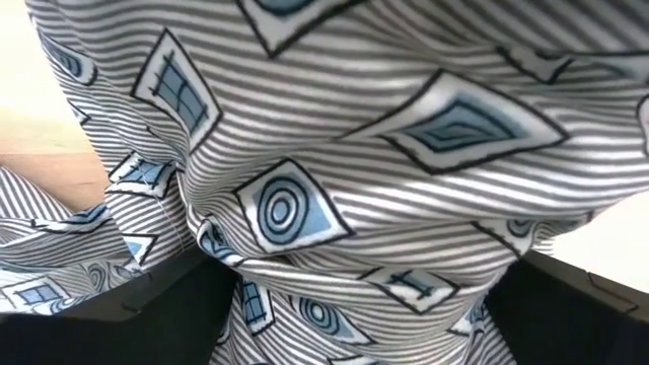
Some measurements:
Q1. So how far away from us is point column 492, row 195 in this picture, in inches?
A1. Roughly 2.1 in.

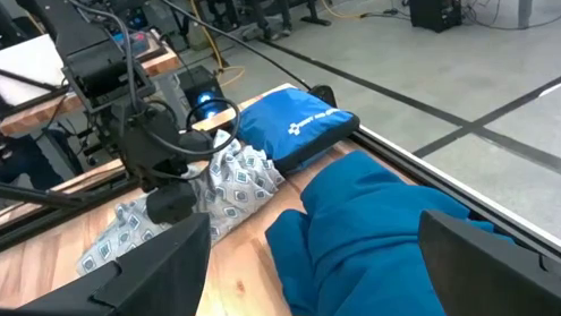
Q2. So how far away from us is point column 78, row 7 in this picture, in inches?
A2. Roughly 18.2 in.

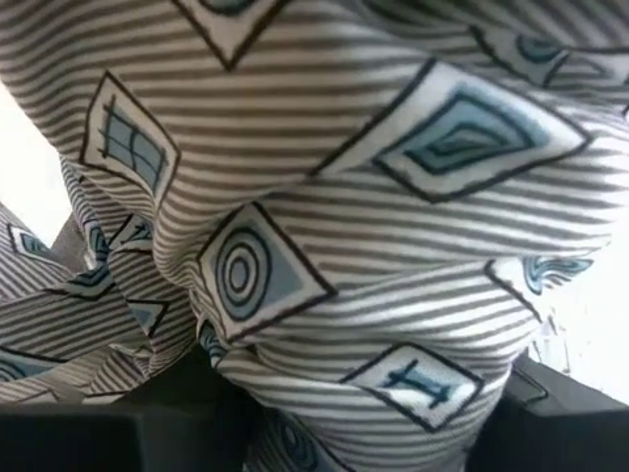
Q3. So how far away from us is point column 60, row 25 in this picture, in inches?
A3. Roughly 2.4 in.

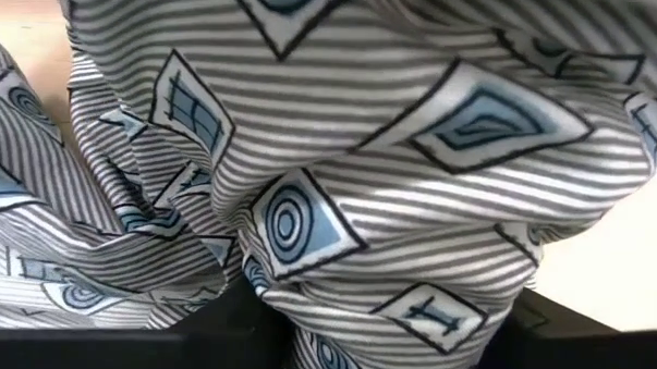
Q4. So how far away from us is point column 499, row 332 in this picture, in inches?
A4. Roughly 2.5 in.

